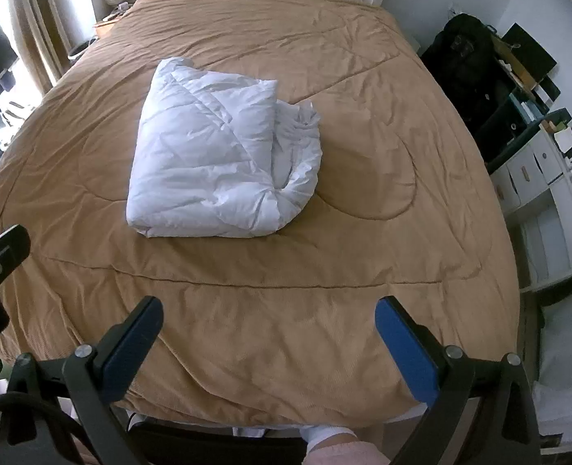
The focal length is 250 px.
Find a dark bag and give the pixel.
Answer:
(464, 66)

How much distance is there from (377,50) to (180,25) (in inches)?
30.12

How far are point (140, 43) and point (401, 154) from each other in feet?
2.882

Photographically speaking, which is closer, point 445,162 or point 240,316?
point 240,316

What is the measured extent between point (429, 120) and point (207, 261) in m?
0.696

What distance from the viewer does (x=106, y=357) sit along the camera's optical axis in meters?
0.062

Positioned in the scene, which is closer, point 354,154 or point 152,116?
point 152,116

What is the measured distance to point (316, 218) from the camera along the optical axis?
419mm

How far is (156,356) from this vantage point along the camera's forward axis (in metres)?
0.292

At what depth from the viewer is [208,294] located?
345 mm

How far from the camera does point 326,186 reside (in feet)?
1.456

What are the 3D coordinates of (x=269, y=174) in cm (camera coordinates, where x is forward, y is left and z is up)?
(34.6, 2.3, 8.2)

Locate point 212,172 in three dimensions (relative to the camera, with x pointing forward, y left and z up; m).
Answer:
(0.322, 0.098, 0.082)

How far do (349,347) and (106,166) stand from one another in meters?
0.542

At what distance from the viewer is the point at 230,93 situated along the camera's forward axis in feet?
1.185

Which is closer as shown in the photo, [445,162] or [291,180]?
[291,180]

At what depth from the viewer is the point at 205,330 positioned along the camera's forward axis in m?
0.324

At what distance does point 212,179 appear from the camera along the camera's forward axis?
12.62 inches
